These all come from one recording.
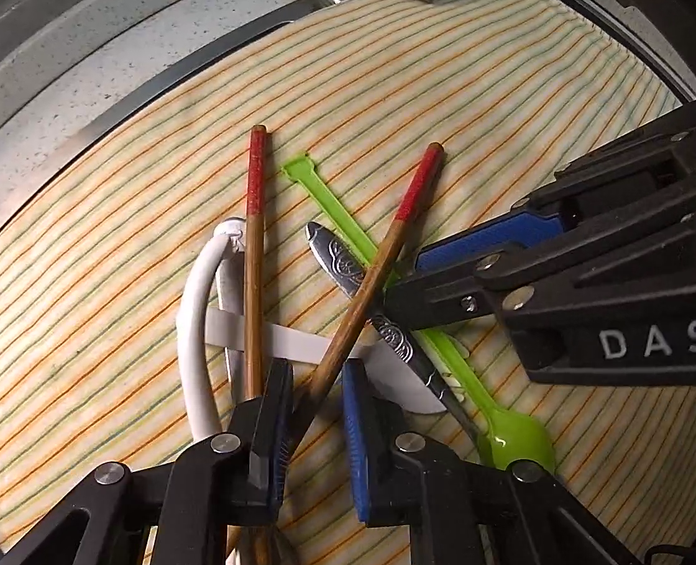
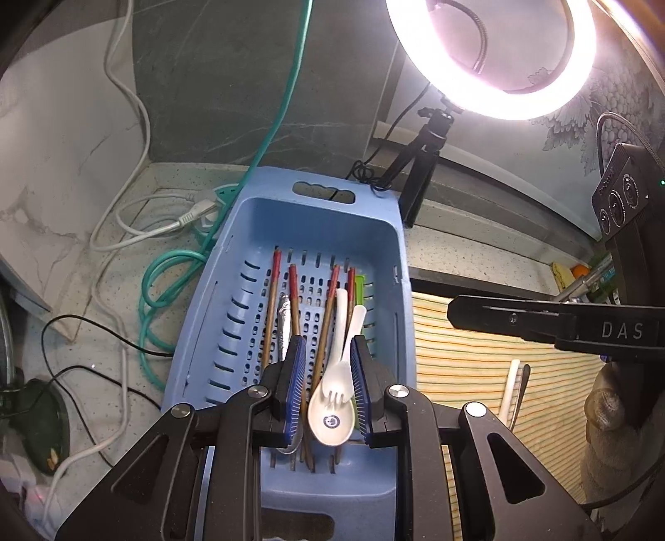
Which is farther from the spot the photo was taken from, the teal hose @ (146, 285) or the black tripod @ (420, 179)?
the black tripod

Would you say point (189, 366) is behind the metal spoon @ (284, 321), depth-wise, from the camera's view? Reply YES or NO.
NO

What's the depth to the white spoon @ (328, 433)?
185 millimeters

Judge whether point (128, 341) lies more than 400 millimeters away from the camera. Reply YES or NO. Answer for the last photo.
NO

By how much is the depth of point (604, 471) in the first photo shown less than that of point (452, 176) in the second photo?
251 millimeters

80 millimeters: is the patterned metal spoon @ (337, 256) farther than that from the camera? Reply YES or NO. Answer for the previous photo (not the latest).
YES

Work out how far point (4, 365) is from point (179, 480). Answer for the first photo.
135 millimeters

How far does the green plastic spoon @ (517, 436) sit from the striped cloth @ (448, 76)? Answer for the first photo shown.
177 millimeters

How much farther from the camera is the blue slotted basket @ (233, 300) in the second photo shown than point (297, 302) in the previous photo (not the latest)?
114 millimeters

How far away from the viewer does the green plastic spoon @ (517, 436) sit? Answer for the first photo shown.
123 millimeters

